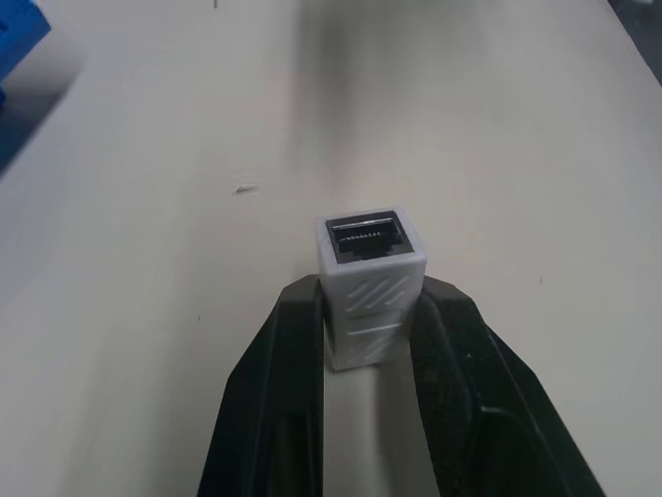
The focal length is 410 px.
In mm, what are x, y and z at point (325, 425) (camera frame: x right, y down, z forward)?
(-1, 39, 91)

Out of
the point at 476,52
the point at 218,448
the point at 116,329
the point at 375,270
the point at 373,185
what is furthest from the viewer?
the point at 476,52

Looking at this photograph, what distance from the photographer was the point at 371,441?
0.09 m

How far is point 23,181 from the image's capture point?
0.14 m

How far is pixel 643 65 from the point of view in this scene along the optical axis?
0.18 meters

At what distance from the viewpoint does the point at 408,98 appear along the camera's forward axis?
163 millimetres

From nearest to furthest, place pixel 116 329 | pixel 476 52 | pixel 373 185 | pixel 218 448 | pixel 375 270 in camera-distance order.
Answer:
pixel 218 448 → pixel 375 270 → pixel 116 329 → pixel 373 185 → pixel 476 52

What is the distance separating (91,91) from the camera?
0.537ft

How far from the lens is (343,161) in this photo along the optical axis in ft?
0.47

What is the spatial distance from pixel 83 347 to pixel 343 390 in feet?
0.22

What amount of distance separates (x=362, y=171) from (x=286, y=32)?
9.7 cm

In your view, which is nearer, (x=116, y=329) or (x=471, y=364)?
(x=471, y=364)

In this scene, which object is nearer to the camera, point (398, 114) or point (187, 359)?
point (187, 359)

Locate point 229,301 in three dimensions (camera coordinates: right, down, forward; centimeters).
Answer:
(-2.7, 1.4, 10.9)

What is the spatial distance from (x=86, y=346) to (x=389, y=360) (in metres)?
0.08

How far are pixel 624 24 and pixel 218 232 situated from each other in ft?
0.73

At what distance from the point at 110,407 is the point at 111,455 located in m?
0.01

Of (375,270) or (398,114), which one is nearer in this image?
(375,270)

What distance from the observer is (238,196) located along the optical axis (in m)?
0.13

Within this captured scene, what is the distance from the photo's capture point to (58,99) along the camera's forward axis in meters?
0.16

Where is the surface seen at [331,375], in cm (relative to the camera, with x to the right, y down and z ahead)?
(0.0, 3.0, 9.8)

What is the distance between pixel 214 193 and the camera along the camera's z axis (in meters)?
0.13
